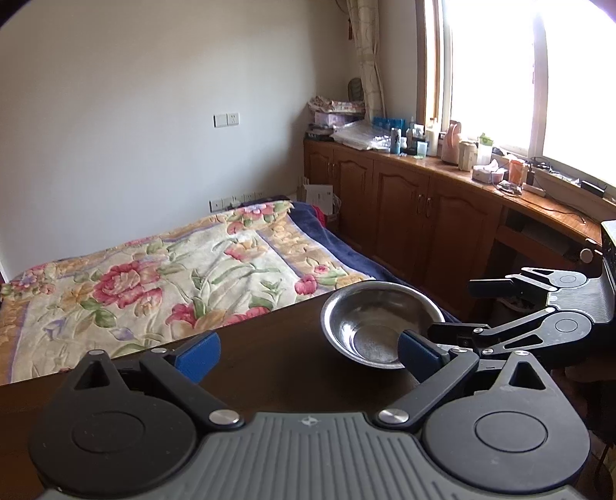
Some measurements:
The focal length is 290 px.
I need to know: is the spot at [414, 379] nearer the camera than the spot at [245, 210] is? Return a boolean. true
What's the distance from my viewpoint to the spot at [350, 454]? around 0.05 m
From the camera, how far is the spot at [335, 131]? around 1.68 m
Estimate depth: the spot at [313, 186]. around 1.91 m
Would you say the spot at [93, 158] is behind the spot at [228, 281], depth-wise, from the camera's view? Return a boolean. true
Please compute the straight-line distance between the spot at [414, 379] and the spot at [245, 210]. around 1.13 m
